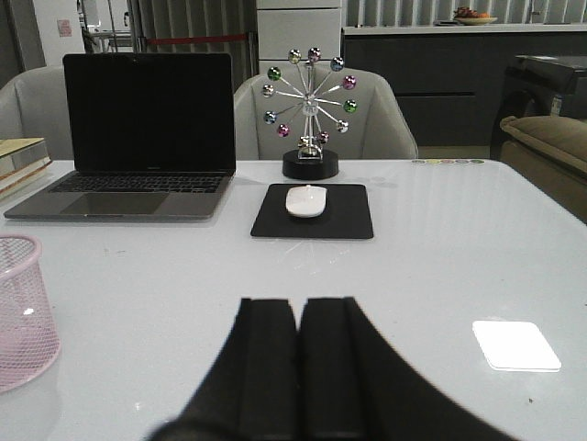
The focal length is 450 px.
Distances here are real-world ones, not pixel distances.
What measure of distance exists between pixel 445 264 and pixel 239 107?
0.595m

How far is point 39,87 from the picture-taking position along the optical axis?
1165 mm

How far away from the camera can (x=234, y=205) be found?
696mm

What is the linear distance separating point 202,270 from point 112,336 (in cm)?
12.9

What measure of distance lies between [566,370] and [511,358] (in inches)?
1.59

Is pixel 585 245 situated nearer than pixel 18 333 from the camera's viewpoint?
No

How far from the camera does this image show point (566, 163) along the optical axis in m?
1.254

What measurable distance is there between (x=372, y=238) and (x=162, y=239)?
27.3 cm

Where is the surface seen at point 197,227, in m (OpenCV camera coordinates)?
(-0.128, 0.024, 0.624)

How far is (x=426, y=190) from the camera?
741mm

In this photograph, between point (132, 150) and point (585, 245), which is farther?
point (132, 150)

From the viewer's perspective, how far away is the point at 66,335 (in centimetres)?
41.5

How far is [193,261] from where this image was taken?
53.5cm

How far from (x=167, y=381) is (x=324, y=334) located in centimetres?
29.7

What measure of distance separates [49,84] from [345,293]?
1057mm

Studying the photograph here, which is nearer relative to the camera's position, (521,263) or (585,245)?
(521,263)

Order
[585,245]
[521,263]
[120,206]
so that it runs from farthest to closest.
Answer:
1. [120,206]
2. [585,245]
3. [521,263]

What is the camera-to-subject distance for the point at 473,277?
491 mm

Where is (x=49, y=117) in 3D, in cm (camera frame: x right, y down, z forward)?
(-62.4, -23.9, 117.8)

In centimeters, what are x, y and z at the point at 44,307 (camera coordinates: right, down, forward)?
(-19.9, 7.9, 36.9)

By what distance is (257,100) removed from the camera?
1015mm

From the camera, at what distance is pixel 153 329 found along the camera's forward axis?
1.379 feet

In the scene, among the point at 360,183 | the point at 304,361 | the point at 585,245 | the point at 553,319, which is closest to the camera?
the point at 304,361
